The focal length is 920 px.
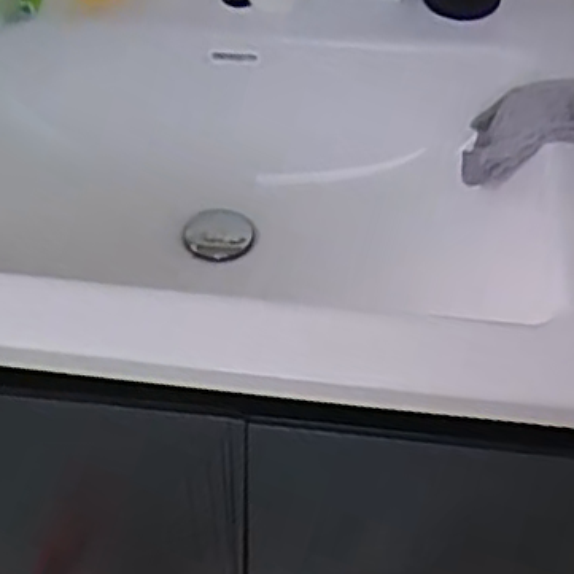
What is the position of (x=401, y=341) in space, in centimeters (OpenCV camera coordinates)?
(7.6, 3.7, 62.6)

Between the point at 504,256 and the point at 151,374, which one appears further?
the point at 504,256

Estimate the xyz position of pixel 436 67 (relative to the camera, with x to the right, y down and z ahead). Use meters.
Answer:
(0.134, -0.197, 0.877)

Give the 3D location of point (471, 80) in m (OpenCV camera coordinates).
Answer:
(0.165, -0.185, 0.874)

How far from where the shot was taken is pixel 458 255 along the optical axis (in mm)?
906

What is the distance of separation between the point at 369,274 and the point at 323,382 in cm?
35.9

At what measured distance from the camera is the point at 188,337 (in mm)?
620

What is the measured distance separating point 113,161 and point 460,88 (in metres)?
0.34

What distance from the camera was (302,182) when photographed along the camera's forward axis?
0.94m

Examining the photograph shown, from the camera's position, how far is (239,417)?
0.66 m

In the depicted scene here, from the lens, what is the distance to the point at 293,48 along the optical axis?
2.885 ft

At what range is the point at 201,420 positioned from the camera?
2.222 feet

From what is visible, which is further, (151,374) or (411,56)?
(411,56)

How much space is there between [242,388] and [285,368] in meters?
0.03

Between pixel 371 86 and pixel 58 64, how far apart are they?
0.972 feet

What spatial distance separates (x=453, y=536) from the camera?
84.9cm

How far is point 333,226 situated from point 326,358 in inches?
14.24

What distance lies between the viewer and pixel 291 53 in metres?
0.88

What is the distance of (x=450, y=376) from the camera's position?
0.61 meters

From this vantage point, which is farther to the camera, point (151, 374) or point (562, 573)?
point (562, 573)

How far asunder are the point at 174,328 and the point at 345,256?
1.218 feet
